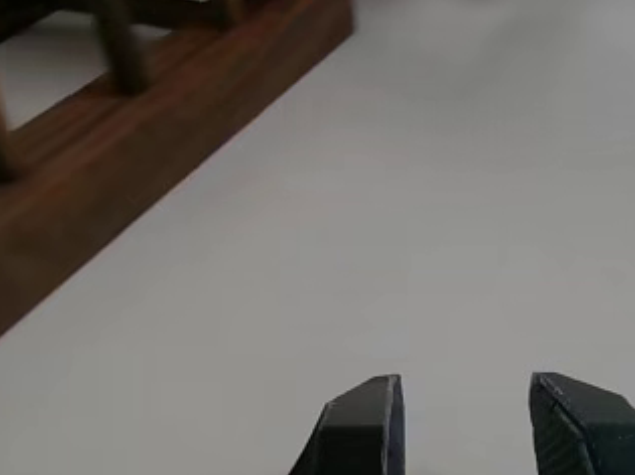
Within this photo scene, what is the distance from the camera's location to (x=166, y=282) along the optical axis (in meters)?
0.15

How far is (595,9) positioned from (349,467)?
19.5 centimetres

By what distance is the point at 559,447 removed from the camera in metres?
0.08

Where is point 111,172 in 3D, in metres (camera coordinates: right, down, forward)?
(-0.041, -0.013, 0.165)

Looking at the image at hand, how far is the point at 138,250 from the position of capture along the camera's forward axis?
0.17 m

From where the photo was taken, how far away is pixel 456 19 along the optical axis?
0.768 ft

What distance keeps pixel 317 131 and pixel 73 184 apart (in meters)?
0.06

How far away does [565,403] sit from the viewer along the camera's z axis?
3.23 inches

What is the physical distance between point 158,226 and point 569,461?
113mm

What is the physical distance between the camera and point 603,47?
0.696 feet

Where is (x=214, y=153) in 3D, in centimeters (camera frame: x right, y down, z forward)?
(-2.3, -1.9, 19.0)

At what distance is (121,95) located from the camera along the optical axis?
179mm

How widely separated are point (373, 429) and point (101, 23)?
0.399 feet

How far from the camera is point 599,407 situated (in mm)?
79

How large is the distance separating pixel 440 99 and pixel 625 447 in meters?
0.14

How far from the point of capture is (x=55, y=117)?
17.2cm

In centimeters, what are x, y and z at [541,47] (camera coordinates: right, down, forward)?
(6.0, -5.1, 21.5)
